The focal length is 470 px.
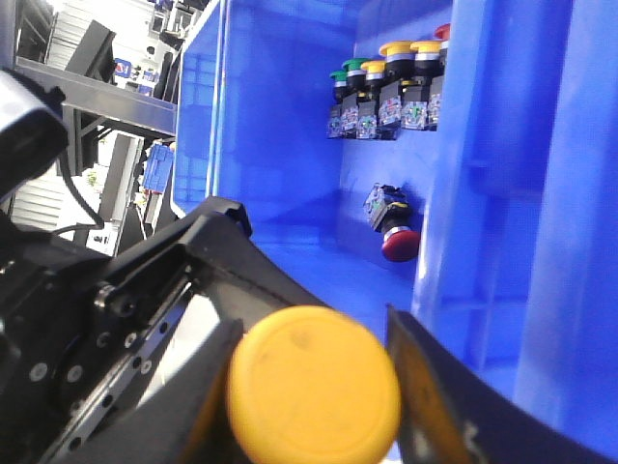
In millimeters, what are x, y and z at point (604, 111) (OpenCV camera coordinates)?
(74, -27, 119)

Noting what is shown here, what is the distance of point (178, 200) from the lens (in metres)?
1.003

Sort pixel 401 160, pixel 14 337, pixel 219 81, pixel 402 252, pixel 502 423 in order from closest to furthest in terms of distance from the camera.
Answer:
1. pixel 502 423
2. pixel 14 337
3. pixel 402 252
4. pixel 401 160
5. pixel 219 81

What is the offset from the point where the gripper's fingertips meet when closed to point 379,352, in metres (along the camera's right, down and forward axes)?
(0.012, -0.004, -0.015)

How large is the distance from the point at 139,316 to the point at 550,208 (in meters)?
0.141

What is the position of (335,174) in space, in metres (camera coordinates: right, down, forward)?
(0.038, -0.059, 0.607)

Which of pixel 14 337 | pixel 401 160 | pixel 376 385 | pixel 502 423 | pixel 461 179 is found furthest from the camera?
pixel 401 160

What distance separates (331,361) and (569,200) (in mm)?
78

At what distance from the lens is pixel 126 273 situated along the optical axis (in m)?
0.173

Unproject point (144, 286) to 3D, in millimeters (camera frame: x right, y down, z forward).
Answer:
(-60, 24, 176)

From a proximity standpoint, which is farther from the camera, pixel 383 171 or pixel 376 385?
pixel 383 171

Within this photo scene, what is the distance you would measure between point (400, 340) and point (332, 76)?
508mm

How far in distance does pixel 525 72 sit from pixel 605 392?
0.108 metres

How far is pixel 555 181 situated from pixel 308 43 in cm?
49.0

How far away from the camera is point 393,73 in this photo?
0.462 meters

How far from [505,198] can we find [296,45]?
1.460 feet

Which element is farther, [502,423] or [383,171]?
[383,171]

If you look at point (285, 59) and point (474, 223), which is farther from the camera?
point (285, 59)

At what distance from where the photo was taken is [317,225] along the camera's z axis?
0.608m

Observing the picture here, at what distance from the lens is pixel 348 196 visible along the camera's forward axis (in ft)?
1.913

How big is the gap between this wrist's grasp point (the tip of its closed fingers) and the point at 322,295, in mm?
282

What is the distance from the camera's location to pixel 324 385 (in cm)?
9.3

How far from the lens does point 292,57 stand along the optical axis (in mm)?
567

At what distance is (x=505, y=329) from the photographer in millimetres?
193

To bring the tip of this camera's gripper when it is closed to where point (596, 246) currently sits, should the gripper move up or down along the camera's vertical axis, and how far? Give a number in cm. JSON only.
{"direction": "up", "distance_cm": 2.6}

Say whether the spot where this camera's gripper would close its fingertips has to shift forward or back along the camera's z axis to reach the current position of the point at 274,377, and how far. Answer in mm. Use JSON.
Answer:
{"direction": "back", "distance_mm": 24}

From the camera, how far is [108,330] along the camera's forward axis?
0.168 metres
